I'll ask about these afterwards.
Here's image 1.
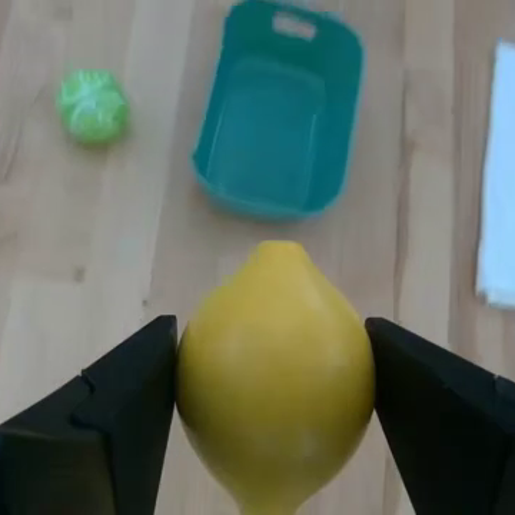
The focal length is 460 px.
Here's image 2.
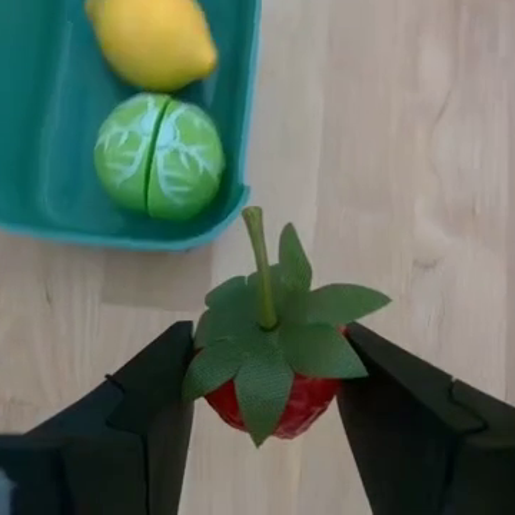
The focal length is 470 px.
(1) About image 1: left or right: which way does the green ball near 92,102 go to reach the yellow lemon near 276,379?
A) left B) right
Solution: B)
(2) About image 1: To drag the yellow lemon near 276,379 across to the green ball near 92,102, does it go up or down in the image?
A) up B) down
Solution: A)
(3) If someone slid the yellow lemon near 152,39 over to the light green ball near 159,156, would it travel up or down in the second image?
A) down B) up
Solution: A)
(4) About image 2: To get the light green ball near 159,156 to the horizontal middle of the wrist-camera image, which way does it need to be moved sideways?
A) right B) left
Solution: A)
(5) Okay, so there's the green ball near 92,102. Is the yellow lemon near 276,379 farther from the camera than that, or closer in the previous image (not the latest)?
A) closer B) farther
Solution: A)
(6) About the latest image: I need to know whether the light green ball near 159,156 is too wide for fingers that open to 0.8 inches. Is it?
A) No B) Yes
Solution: B)
